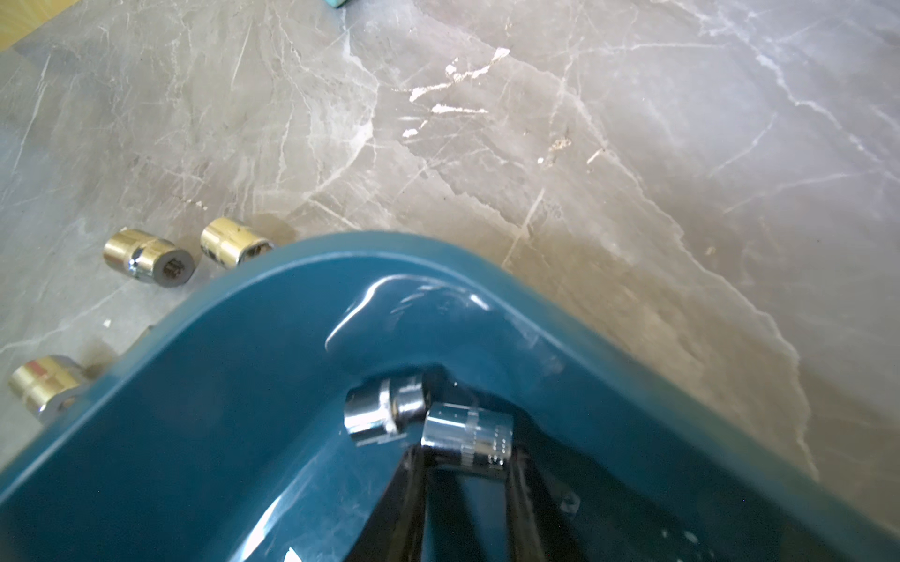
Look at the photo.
gripper opening for the chrome socket at pixel (138, 254) ... 0.019 m.
distance camera to the chrome socket at pixel (138, 254) ... 0.136 m.
